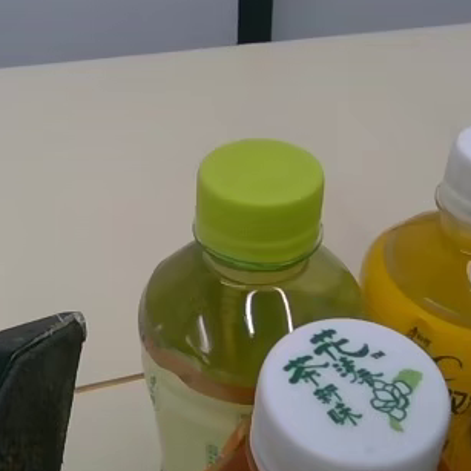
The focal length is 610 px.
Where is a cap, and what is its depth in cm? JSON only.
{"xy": [353, 402], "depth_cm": 8.4}
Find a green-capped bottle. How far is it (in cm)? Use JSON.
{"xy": [258, 276], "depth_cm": 13.7}
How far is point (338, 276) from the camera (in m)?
0.152
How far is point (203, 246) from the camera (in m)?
0.144
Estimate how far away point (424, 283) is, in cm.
15.2
